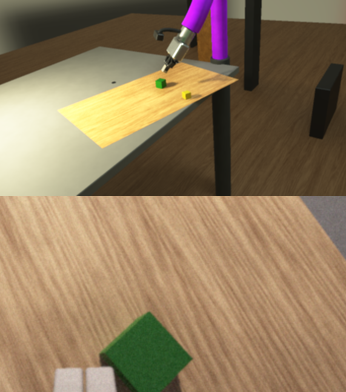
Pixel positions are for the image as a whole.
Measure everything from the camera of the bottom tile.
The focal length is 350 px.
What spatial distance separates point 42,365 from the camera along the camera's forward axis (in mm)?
186

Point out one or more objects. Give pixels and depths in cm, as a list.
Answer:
- block [145, 357]: 17.4 cm

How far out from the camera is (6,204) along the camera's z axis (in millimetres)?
194

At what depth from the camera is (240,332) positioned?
223 millimetres

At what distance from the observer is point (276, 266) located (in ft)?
0.783

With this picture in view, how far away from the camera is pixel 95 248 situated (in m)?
0.206
